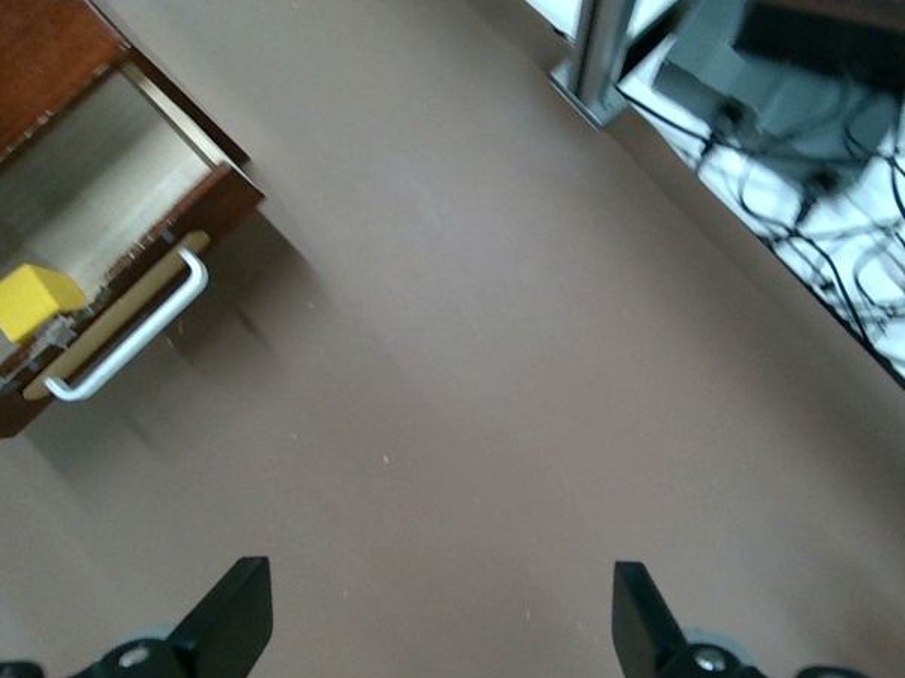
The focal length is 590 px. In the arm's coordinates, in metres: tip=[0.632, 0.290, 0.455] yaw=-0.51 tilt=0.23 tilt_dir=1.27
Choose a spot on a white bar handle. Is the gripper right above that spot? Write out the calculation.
White bar handle: pixel (192, 287)
Where the gripper would land: (494, 467)
Gap right in the picture ≈ -0.249 m
Gap up in the picture ≈ 0.163 m
Picture right, in the arm's axes = (cos(yaw), sin(yaw)) = (cos(-0.51), sin(-0.51)) = (0.873, -0.488)
Picture up, in the arm's axes = (-sin(yaw), cos(yaw)) = (0.488, 0.873)
Move = gap right × picture right + gap up × picture up = -0.249 × (0.873, -0.488) + 0.163 × (0.488, 0.873) = (-0.138, 0.264) m
New position = tip + move = (0.632, 0.290) + (-0.138, 0.264) = (0.494, 0.554) m
Length of the move = √((-0.138)² + 0.264²) = 0.298 m
Lined up (within 0.02 m)? 0.298 ≥ 0.02, so no
